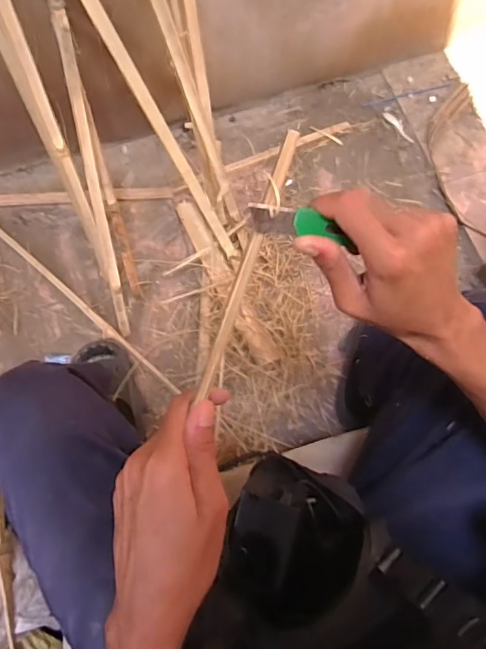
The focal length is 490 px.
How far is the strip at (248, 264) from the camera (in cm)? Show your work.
Opposite edges: (295, 131), (201, 399)
Actual size ≈ 19.0 cm
Apparent size = √((295 − 201)² + (399 − 131)²) = 284 px
Depth = focal length × actual size ÷ apparent size = 490 × 19.0 ÷ 284 = 32.8 cm
